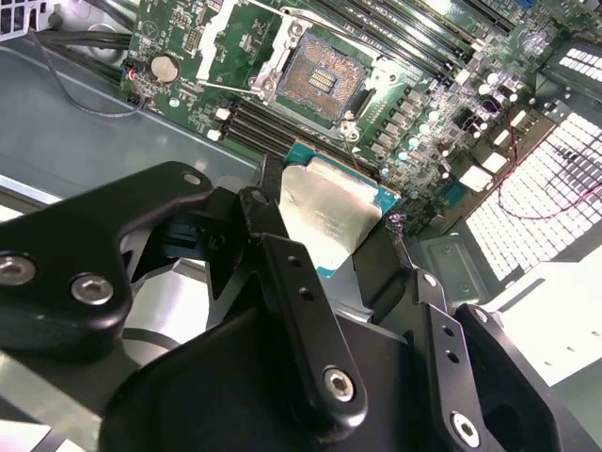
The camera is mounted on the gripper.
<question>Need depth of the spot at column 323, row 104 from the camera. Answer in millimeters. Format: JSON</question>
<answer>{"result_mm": 304}</answer>
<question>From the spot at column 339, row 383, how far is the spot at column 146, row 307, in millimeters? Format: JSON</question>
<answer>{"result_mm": 370}</answer>
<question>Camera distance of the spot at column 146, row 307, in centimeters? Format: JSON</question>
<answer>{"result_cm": 38.8}</answer>
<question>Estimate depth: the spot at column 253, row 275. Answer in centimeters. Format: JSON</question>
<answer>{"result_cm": 9.0}</answer>
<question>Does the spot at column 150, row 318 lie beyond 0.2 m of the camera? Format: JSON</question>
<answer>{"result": true}</answer>
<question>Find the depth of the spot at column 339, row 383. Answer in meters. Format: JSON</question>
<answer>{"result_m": 0.063}</answer>
